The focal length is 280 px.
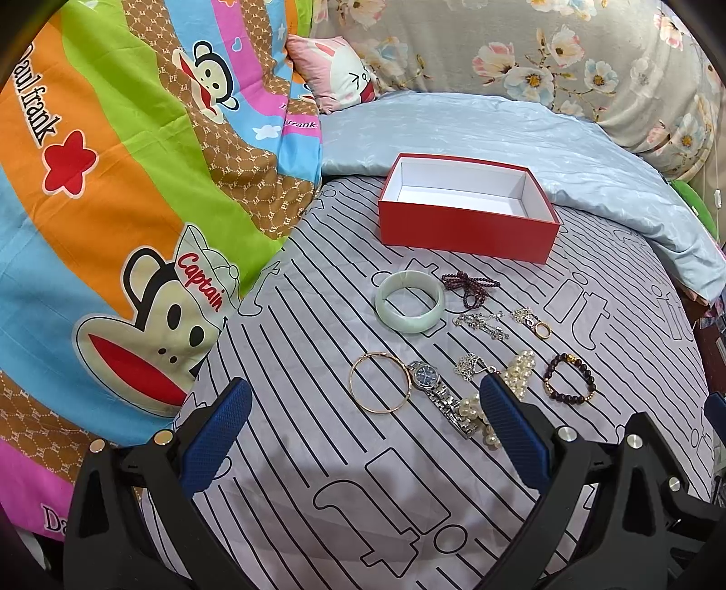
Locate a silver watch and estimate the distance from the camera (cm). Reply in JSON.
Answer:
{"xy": [424, 377], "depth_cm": 23.3}

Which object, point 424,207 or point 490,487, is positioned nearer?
point 490,487

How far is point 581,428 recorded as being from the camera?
175 mm

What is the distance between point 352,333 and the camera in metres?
0.276

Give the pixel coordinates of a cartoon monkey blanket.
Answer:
(113,204)

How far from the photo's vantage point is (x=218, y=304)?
1.034 ft

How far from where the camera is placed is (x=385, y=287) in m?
0.292

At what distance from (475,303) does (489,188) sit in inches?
10.27

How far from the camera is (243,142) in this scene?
0.435m

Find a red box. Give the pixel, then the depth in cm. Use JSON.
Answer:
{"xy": [469, 227], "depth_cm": 30.8}

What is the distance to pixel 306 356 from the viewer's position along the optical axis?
0.262 meters

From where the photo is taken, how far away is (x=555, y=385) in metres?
0.210

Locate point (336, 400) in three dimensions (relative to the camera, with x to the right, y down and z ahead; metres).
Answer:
(-0.023, 0.093, 0.231)

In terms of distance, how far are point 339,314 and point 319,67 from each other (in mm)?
906

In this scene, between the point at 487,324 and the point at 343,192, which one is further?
the point at 343,192

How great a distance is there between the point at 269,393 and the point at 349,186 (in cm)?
39.0

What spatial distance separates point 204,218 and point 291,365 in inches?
8.54

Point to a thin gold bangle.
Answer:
[380,382]

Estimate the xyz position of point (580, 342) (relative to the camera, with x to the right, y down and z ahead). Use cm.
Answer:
(23.6, 5.2, 23.2)

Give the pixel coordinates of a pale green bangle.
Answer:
(409,300)

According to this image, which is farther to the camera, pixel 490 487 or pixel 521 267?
pixel 521 267

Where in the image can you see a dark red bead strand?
(472,285)

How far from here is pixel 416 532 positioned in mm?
147
